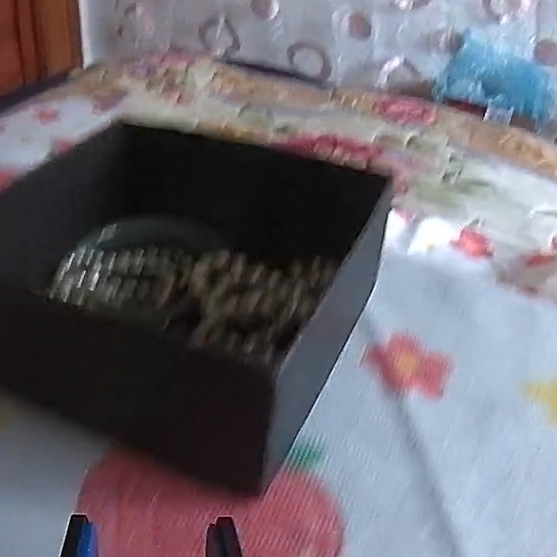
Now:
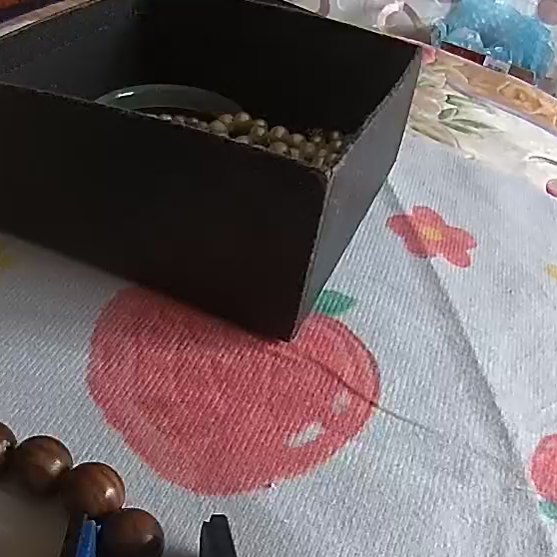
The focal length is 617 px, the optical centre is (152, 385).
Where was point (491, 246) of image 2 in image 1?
[467, 369]
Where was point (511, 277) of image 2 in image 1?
[486, 401]
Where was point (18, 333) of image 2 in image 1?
[11, 499]
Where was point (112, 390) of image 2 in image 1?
hidden
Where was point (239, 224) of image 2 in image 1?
[201, 406]
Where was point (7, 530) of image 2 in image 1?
out of view
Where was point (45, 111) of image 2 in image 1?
[20, 296]
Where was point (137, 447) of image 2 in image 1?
out of view
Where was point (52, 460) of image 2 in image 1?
out of view
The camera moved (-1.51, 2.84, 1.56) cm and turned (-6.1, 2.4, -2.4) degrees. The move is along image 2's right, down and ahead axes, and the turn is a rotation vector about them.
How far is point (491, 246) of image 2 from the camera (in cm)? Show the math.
Same point in image 1: (467, 369)
Lens distortion: too large to triangulate
Depth by eye ≈ 20.5 cm
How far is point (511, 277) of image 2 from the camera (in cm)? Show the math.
Same point in image 1: (486, 401)
Lens distortion: too large to triangulate
Depth by eye ≈ 19.4 cm
